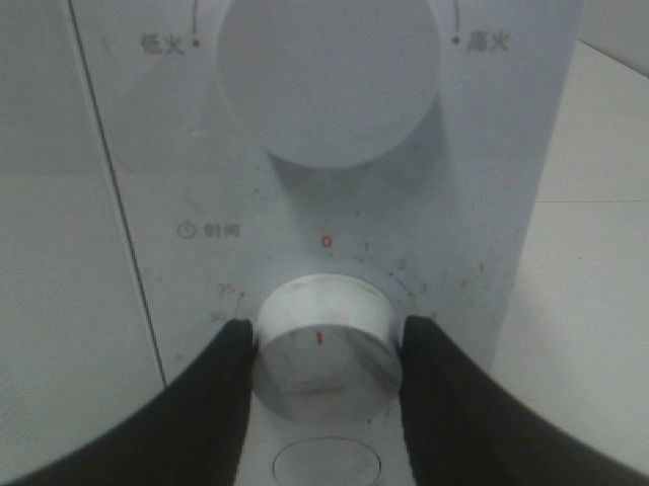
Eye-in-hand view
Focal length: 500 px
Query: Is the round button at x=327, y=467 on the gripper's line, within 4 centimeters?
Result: nope
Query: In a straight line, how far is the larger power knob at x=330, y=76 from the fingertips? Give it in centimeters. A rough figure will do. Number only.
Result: 7
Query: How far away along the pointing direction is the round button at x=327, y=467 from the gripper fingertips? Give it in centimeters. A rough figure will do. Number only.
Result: 3
